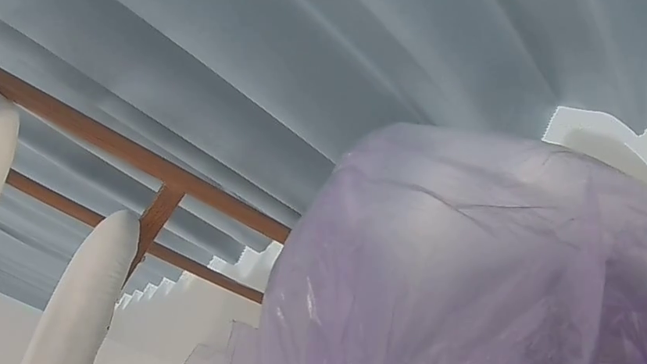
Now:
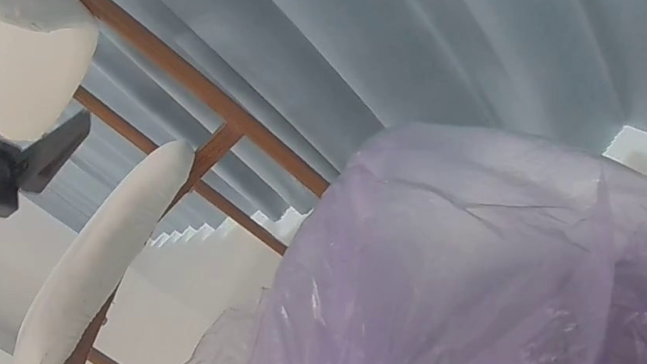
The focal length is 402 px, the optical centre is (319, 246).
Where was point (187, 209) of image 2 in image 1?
[146, 269]
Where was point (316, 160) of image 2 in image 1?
[263, 201]
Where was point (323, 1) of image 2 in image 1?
[238, 43]
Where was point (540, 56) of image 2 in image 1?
[463, 58]
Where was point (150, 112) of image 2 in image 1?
[89, 181]
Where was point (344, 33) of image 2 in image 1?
[266, 71]
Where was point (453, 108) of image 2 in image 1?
[388, 123]
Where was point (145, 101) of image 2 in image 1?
[81, 170]
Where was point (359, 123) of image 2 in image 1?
[299, 157]
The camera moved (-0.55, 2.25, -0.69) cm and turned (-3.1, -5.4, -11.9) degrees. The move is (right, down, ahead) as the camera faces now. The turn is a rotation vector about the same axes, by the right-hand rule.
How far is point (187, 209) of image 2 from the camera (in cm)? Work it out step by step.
Match in image 1: (146, 269)
Lens distortion: too large to triangulate
Estimated depth: about 152.2 cm
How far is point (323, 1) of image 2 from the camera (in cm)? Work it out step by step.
Match in image 1: (238, 43)
Lens distortion: too large to triangulate
Estimated depth: about 46.4 cm
